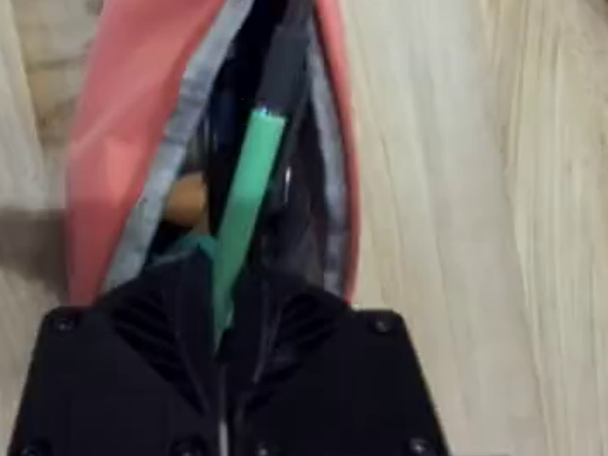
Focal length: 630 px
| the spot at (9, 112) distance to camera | 26 centimetres. |
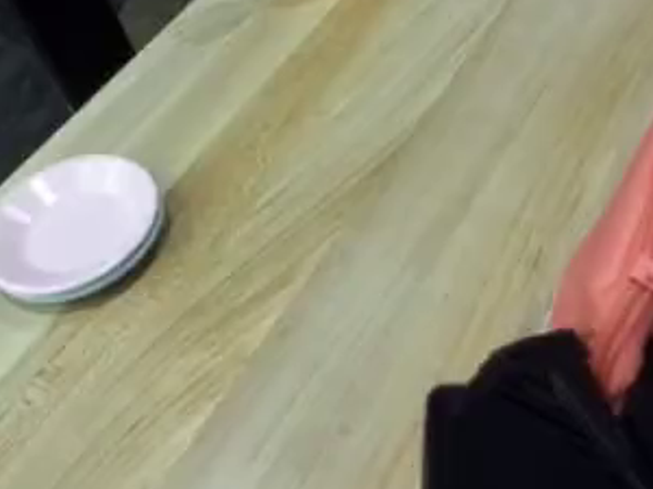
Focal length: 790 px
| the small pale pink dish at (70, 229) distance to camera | 37 centimetres. |
